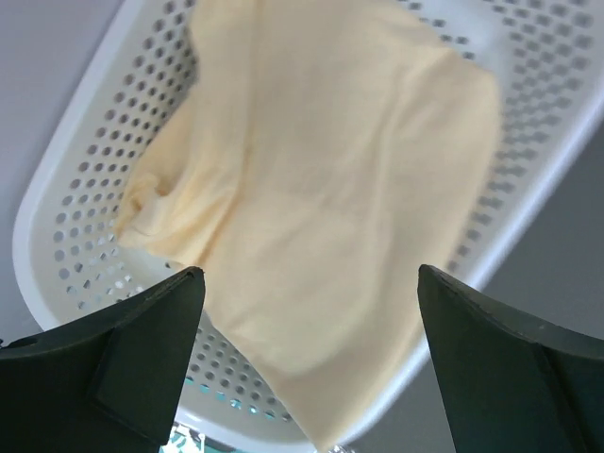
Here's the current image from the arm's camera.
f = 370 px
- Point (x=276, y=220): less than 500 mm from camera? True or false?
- true
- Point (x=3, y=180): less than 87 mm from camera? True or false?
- false
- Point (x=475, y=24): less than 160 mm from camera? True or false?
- false
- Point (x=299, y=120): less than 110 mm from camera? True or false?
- false
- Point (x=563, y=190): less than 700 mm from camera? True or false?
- true
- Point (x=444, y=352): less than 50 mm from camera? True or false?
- false
